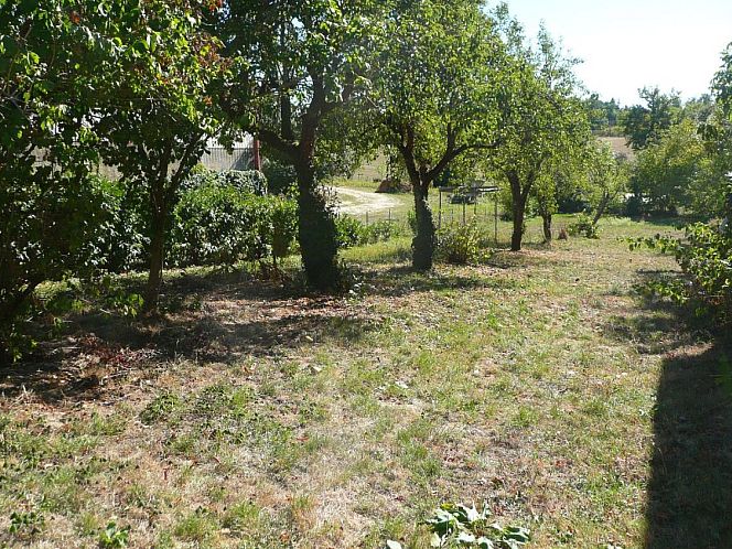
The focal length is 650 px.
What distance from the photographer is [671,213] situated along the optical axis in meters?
43.3

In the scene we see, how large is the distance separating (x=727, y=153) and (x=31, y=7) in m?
12.9

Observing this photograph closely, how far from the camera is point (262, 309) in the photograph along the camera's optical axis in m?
9.71

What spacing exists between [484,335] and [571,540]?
4.80 meters

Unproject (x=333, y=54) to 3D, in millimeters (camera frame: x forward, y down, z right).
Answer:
(8860, -2984, -442)

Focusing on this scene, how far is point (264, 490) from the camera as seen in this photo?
14.1 ft

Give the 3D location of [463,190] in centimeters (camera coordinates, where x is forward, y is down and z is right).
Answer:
(2086, -268, 310)

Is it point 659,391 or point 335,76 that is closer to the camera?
point 659,391

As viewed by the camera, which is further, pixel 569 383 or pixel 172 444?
pixel 569 383

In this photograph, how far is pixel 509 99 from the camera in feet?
42.7

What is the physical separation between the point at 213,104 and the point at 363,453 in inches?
179

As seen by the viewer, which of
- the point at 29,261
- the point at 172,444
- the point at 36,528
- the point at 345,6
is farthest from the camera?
the point at 345,6

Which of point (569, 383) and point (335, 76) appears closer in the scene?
point (569, 383)

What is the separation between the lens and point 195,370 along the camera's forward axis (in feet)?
21.9

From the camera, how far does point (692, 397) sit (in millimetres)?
6199

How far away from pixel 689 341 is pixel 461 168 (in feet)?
32.0

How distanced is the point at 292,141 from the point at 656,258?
13.7 m

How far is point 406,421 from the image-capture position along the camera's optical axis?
560cm

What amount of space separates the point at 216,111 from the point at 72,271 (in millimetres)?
2328

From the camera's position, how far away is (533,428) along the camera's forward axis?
5.55m

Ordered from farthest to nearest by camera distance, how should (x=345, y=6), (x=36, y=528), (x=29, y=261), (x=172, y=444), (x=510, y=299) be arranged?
(x=510, y=299) > (x=345, y=6) > (x=29, y=261) > (x=172, y=444) > (x=36, y=528)

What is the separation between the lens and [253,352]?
7508 mm

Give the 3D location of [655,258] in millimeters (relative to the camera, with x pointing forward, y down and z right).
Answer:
(20216, -491, 8871)
